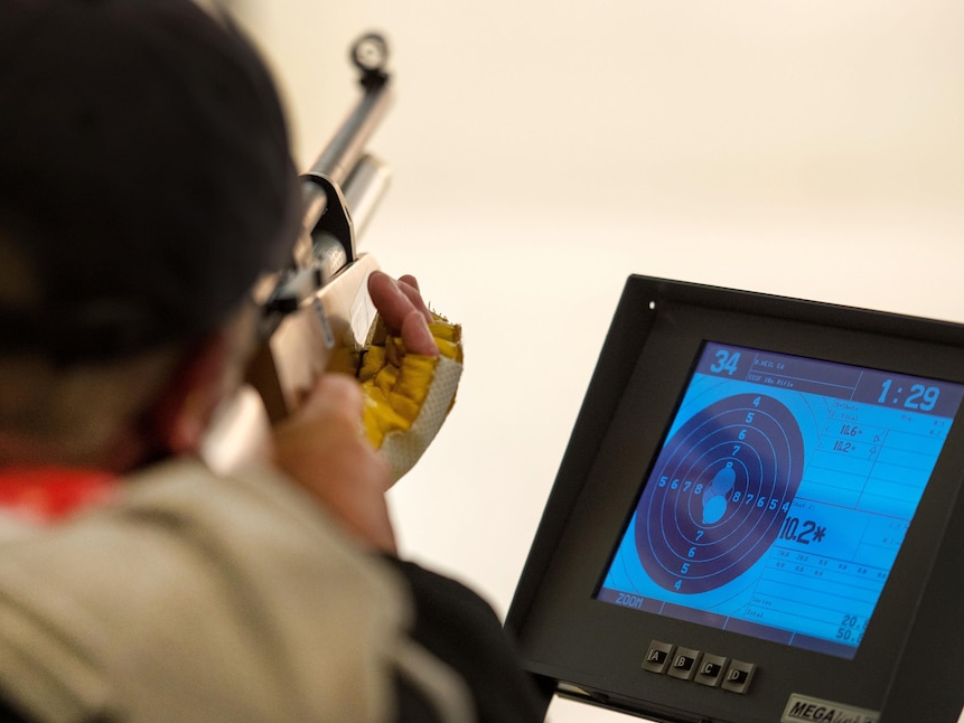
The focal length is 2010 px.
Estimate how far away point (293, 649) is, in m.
0.754
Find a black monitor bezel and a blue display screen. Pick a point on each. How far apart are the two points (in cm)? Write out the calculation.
Black monitor bezel: pixel (628, 452), depth ≈ 125.7 cm
Blue display screen: pixel (782, 496), depth ≈ 119.4 cm
Gap in the image plane ≈ 9.0 cm
Depth gap = 125.7 - 119.4 = 6.3 cm
Total distance = √(gap in the image plane² + depth gap²) = √(9.0² + 6.3²) = 11.0 cm
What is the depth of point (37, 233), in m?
0.774
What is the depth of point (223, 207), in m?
0.802
